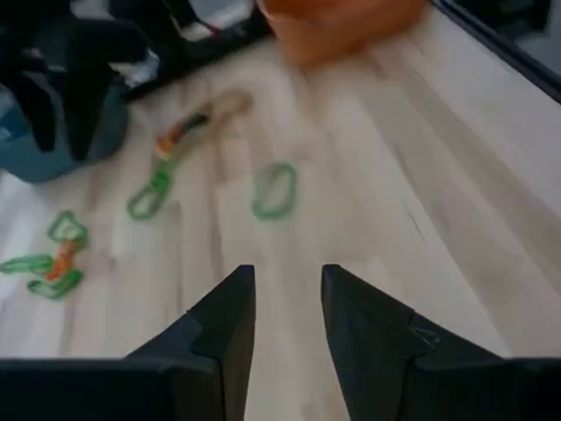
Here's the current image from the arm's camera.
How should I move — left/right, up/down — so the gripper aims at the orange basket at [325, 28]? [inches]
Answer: right 2.8 in, then up 4.3 in
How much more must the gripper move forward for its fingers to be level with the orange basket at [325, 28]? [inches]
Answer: ~15.7 in
